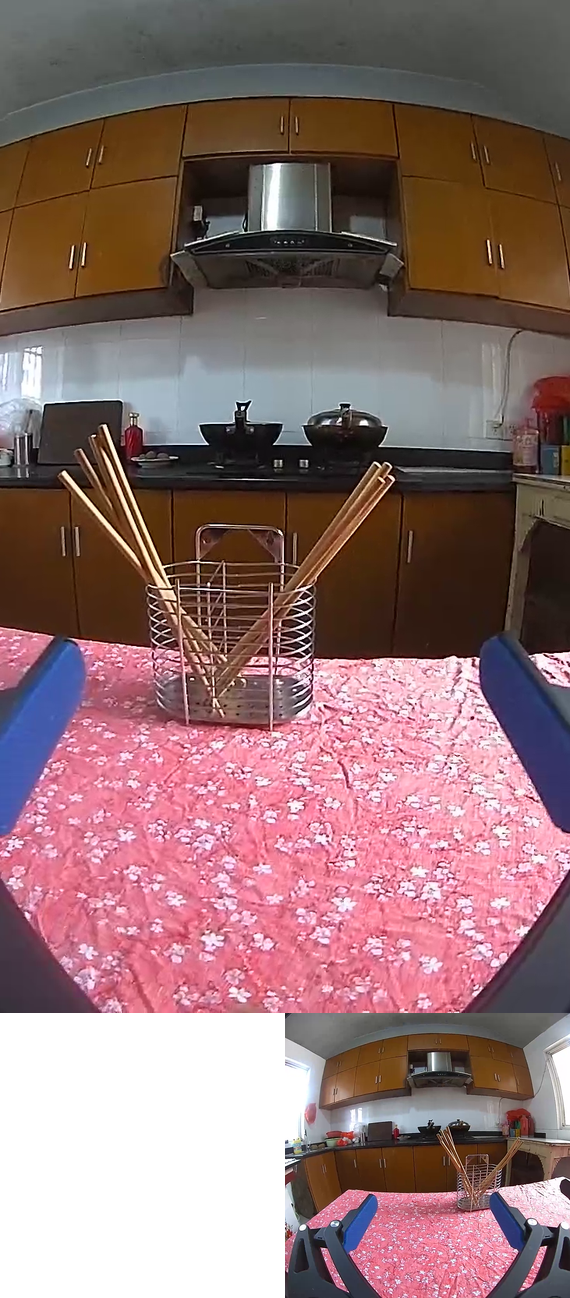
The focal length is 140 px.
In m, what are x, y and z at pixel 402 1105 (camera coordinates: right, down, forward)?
(-0.407, -0.788, 2.021)

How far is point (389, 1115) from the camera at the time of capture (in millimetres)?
2052

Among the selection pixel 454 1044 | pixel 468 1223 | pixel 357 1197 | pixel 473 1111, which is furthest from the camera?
pixel 473 1111

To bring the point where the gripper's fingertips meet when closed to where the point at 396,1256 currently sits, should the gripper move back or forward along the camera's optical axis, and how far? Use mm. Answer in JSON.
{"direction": "forward", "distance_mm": 92}

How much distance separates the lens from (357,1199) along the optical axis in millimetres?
473

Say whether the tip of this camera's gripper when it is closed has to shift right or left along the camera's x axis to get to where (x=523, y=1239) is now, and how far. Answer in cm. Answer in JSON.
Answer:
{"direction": "right", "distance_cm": 5.0}

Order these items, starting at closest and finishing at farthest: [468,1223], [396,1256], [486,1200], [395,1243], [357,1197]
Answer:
[396,1256], [395,1243], [468,1223], [486,1200], [357,1197]

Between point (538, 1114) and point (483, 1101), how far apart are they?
97.7cm

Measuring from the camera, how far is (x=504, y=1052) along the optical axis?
1.445m

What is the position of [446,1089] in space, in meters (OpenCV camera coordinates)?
(0.303, -1.048, 1.957)

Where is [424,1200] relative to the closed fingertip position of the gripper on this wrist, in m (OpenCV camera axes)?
(-0.020, 0.133, 0.354)

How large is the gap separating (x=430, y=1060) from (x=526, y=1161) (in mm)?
1956

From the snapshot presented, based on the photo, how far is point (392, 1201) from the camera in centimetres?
48.1

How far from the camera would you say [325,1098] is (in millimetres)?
1650

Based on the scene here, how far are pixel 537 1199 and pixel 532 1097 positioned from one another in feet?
6.930

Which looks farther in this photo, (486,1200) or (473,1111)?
(473,1111)

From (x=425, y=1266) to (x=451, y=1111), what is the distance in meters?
2.057

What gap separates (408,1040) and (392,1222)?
224.1 centimetres

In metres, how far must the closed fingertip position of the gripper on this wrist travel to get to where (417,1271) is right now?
0.195

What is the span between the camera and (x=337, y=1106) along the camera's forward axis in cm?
188.9

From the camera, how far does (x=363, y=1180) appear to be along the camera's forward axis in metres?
1.629

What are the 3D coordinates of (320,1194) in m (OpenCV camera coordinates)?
(-1.312, 0.479, 1.220)

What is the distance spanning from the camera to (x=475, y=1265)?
0.606ft

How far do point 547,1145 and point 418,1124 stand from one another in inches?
68.95

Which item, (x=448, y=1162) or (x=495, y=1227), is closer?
(x=495, y=1227)

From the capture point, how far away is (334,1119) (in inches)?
81.97
